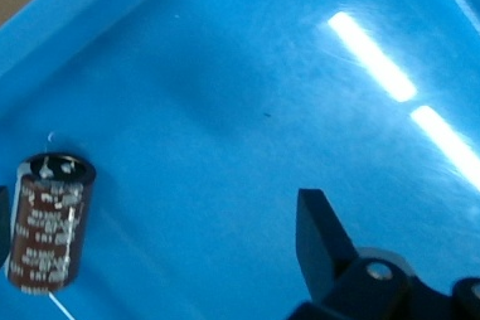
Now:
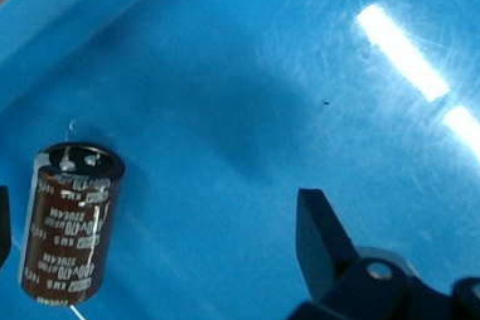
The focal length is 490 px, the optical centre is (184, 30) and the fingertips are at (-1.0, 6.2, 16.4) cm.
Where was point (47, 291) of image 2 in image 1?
[30, 281]
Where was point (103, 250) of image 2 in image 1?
[79, 245]
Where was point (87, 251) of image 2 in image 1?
[64, 246]
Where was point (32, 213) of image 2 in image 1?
[16, 214]
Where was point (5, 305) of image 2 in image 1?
out of view
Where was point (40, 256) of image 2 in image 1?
[24, 251]
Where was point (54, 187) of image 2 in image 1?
[35, 191]
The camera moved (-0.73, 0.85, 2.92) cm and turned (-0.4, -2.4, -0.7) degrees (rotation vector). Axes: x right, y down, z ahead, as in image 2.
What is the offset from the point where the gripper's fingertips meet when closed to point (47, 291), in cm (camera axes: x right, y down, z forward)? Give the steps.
In image 1: (30, 281)
Lens distortion: small
Without the rotation = (30, 281) rotated by (0.4, 2.4, 0.7) degrees = (50, 272)
Disparity in y = 272 - 291 = -19 px
Pixels from centre = 272 - 30 = 242 px
Depth = (focal length * move down - pixels from centre * move ahead) / disparity = (490 * 0.85 - 242 * 2.92) / (-19) = (416.5 - 706.64) / (-19) = -290.14 / (-19) = 15.3 cm
Right of the camera = (x - centre x) * depth / focal length = (47 - 184) * 15.3 / 490 = -4.3 cm
Down from the camera = (y - centre y) * depth / focal length = (291 - 30) * 15.3 / 490 = 8.1 cm
From the fingertips = (right, down, depth) - fingertips = (-4.3, 8.1, 15.3) - (-1.0, 6.2, 16.4) = (-3.3, 1.9, -1.1) cm
Between the fingers? no
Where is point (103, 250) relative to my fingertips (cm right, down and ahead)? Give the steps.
In image 1: (79, 245)
Lens distortion: small, but there's too little parallax to triangulate reliably
Estimated depth ≈ 16.3 cm
Right of the camera = (x - centre x) * depth / focal length = (103 - 184) * 16.3 / 490 = -2.7 cm
Down from the camera = (y - centre y) * depth / focal length = (250 - 30) * 16.3 / 490 = 7.3 cm
From the fingertips = (right, down, depth) - fingertips = (-2.7, 7.3, 16.3) - (-1.0, 6.2, 16.4) = (-1.7, 1.1, -0.1) cm
Between the fingers? maybe
